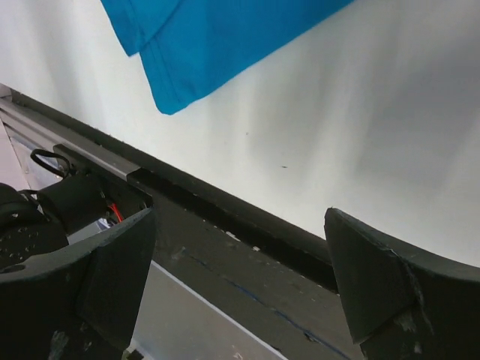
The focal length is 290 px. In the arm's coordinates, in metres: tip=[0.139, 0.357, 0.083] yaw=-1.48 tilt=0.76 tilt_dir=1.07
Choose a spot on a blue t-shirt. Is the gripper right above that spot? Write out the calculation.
Blue t-shirt: at (217, 45)
Where the gripper would land: (303, 170)
Offset right in the image ≈ -0.064 m
Offset up in the image ≈ 0.074 m
Image right, in the arm's axes = (cos(yaw), sin(yaw)) = (cos(-1.48), sin(-1.48)) = (0.091, -0.996)
Image up, in the arm's axes = (-sin(yaw), cos(yaw)) = (0.996, 0.091)
Move = offset right × image right + offset up × image up = -0.064 × (0.091, -0.996) + 0.074 × (0.996, 0.091) = (0.068, 0.070) m
Goal = tip + move = (0.139, 0.357) + (0.068, 0.070) = (0.207, 0.427) m
Distance to move = √(0.068² + 0.070²) = 0.098 m
Lined up (within 0.02 m)? 0.098 ≥ 0.02, so no
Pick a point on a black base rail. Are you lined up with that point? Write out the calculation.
Black base rail: at (209, 202)
Where the gripper would land: (303, 170)
Offset right in the image ≈ -0.095 m
Offset up in the image ≈ -0.065 m
Image right, in the arm's axes = (cos(yaw), sin(yaw)) = (cos(-1.48), sin(-1.48)) = (0.091, -0.996)
Image up, in the arm's axes = (-sin(yaw), cos(yaw)) = (0.996, 0.091)
Move = offset right × image right + offset up × image up = -0.095 × (0.091, -0.996) + (-0.065) × (0.996, 0.091) = (-0.073, 0.089) m
Goal = tip + move = (0.139, 0.357) + (-0.073, 0.089) = (0.066, 0.446) m
Distance to move = √((-0.073)² + 0.089²) = 0.115 m
Lined up (within 0.02 m)? 0.115 ≥ 0.02, so no
